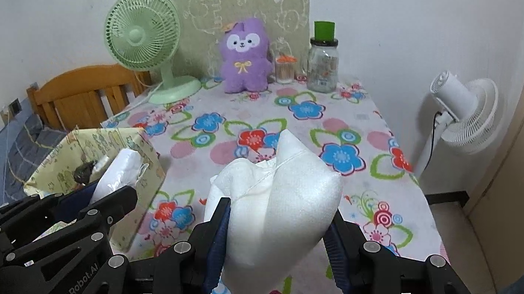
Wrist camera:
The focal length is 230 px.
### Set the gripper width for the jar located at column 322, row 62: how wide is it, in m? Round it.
0.08 metres

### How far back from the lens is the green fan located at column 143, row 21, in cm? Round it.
40 centimetres

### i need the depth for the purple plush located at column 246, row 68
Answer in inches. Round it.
22 inches

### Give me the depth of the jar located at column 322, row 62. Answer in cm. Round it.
53 centimetres

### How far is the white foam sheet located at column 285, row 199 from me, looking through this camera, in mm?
98 millimetres

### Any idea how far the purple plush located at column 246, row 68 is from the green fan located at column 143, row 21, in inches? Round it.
11 inches

